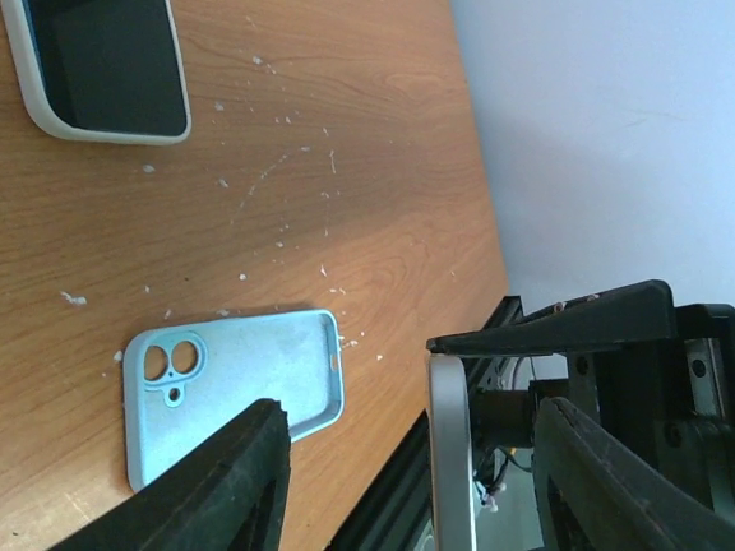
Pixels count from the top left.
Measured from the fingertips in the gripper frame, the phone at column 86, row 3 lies 142 millimetres to the left, 78 millimetres up and 166 millimetres forward.
